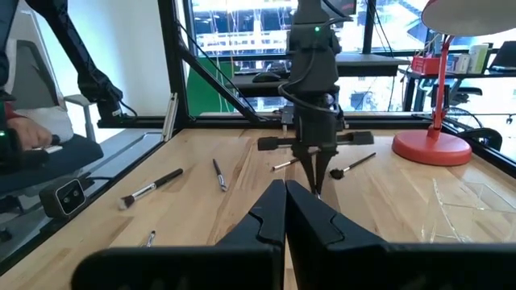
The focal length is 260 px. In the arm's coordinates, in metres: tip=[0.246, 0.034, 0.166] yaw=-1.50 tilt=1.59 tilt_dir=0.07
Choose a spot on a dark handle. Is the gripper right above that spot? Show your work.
Dark handle: pixel (178, 172)
Going straight down, the gripper lands: below the picture
Error right in the picture ≈ -0.186 m
Error up in the picture ≈ 0.365 m
Picture right, in the arm's axes = (cos(yaw), sin(yaw)) = (cos(-1.50), sin(-1.50)) = (0.071, -0.997)
Picture up, in the arm's axes = (-sin(yaw), cos(yaw)) = (0.997, 0.071)
Move = error right * picture right + error up * picture up = -0.186 * (0.071, -0.997) + 0.365 * (0.997, 0.071) = (0.351, 0.211) m
New position = tip + move = (0.246, 0.034) + (0.351, 0.211) = (0.597, 0.245) m
Length of the move = sqrt(0.351^2 + 0.211^2) = 0.410 m
Lined up (within 0.02 m)? 0.410 >= 0.02, so no
